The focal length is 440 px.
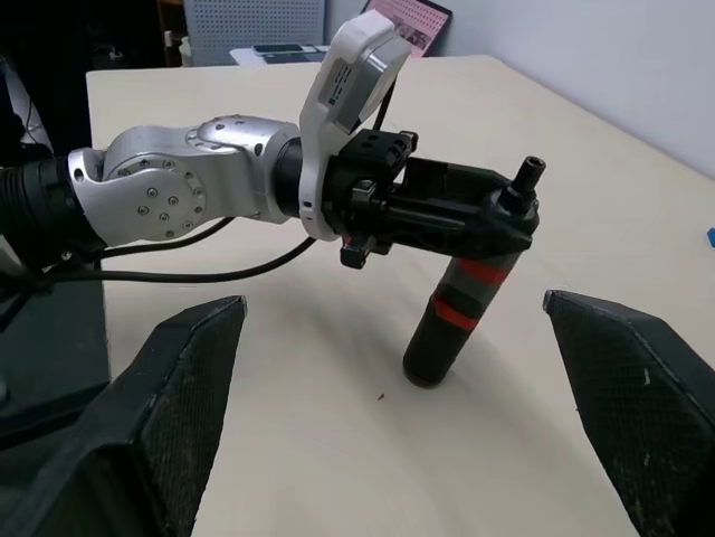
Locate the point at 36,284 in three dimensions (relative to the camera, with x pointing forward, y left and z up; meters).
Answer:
(0.246, 0.177, -0.010)

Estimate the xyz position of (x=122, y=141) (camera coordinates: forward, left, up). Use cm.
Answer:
(23.9, 12.5, 6.8)

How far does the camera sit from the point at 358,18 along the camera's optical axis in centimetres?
19.6

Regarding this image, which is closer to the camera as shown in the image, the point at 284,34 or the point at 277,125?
the point at 277,125

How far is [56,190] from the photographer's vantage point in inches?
9.16

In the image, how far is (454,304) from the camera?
0.26m

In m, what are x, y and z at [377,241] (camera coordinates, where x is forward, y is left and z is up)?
(0.239, -0.014, 0.014)

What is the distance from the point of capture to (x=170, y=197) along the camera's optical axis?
24.0 cm

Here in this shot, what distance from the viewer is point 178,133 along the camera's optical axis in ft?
0.81

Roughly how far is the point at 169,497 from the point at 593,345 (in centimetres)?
7.7

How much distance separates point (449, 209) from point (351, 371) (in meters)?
0.15

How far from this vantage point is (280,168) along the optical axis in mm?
246

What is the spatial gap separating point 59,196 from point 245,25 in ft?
3.57

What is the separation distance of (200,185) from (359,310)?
164 mm

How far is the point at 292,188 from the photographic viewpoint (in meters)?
0.25

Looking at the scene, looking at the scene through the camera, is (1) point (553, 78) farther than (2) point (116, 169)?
Yes

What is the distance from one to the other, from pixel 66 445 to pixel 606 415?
85 mm

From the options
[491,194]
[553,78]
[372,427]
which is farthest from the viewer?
[553,78]

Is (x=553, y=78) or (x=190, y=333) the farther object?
(x=553, y=78)

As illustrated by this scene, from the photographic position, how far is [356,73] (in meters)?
0.18

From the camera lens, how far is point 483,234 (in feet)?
0.69

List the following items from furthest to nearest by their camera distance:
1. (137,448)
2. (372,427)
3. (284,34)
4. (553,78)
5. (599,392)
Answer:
(284,34), (553,78), (372,427), (599,392), (137,448)
